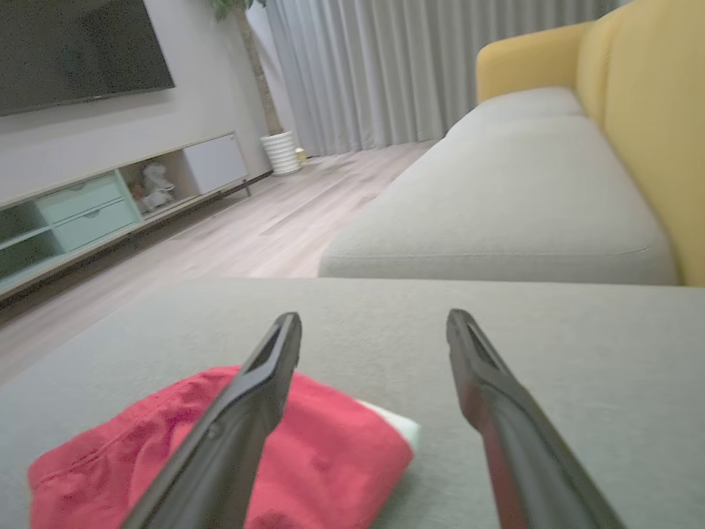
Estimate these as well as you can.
**Question:** I want the one farther from the camera, the surface at (214,106) or the surface at (641,361).
**Answer:** The surface at (214,106) is farther.

**Question:** Between the surface at (491,195) and the surface at (272,158), what's closest to the camera?
**Answer:** The surface at (491,195) is nearer.

**Question:** depth from camera for the surface at (495,62)
**Answer:** Somewhere near 8.0 feet.

